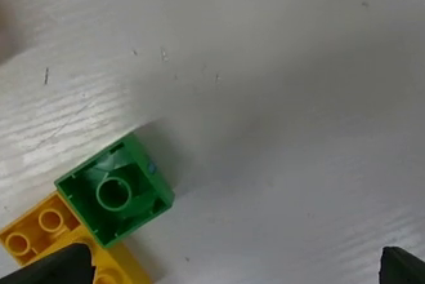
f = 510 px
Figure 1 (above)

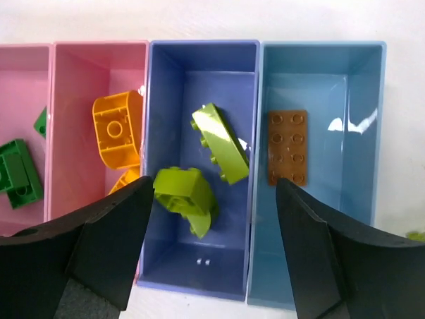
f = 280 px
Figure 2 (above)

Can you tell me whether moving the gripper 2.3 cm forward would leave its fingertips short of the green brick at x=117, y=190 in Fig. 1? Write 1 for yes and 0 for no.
1
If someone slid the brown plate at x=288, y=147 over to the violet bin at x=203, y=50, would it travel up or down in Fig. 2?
up
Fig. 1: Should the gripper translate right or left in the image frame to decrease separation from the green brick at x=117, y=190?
left
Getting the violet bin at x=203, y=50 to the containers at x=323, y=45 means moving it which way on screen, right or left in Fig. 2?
right
